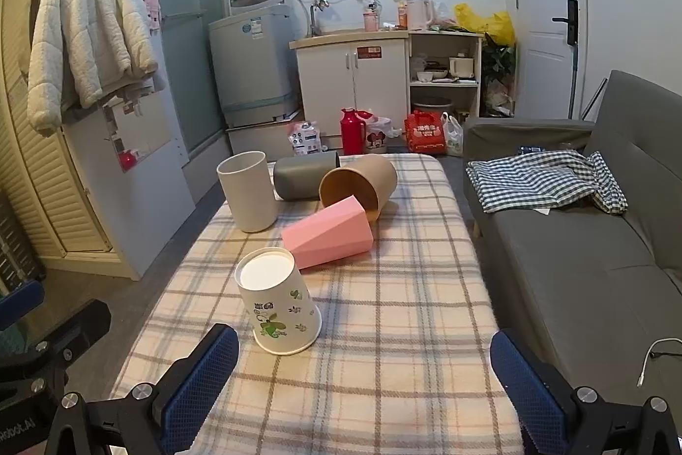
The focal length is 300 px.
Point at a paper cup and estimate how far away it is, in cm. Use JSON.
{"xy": [282, 310], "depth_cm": 24.0}
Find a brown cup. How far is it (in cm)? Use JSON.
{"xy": [370, 179], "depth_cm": 37.0}
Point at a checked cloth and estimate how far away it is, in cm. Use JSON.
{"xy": [386, 430], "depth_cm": 20.2}
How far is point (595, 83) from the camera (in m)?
0.912
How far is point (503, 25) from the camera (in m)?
1.494
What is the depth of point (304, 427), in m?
0.207
